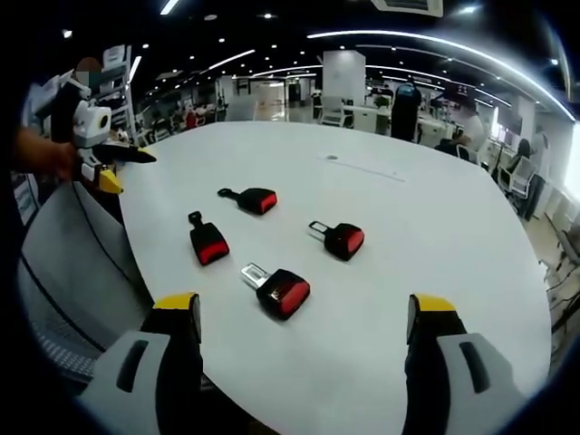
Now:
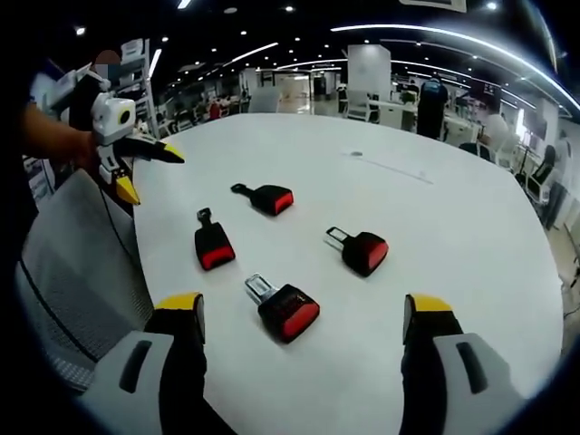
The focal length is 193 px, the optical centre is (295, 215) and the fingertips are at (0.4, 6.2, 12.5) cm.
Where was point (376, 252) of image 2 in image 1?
[354, 239]
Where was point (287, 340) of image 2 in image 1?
[284, 317]
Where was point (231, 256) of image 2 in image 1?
[226, 250]
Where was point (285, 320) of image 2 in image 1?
[281, 300]
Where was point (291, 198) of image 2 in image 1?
[275, 199]
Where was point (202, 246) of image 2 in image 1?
[197, 244]
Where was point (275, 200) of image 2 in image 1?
[261, 201]
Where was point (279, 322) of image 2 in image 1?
[276, 302]
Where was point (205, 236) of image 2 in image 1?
[198, 235]
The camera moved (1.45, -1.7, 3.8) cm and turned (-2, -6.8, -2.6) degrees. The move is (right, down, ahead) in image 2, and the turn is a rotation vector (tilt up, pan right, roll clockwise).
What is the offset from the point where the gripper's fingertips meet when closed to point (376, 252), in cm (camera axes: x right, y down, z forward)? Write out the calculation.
In image 1: (354, 239)
Lens distortion: too large to triangulate
Depth by eye ≈ 23.1 cm
Right of the camera ≈ 10.5 cm
Down from the camera ≈ 4.8 cm
From the fingertips = (right, down, depth) − fingertips = (10.5, 4.8, 23.1) − (0.4, 6.2, 12.5) = (10.1, -1.4, 10.6) cm
Is that point where the fingertips would close? no
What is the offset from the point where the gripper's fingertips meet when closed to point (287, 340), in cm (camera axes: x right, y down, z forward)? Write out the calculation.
In image 1: (284, 317)
Lens distortion: too large to triangulate
Depth by eye ≈ 16.6 cm
Right of the camera ≈ -0.8 cm
Down from the camera ≈ 12.8 cm
From the fingertips = (right, down, depth) − fingertips = (-0.8, 12.8, 16.6) − (0.4, 6.2, 12.5) = (-1.2, 6.6, 4.1) cm
Is that point where the fingertips would close? no
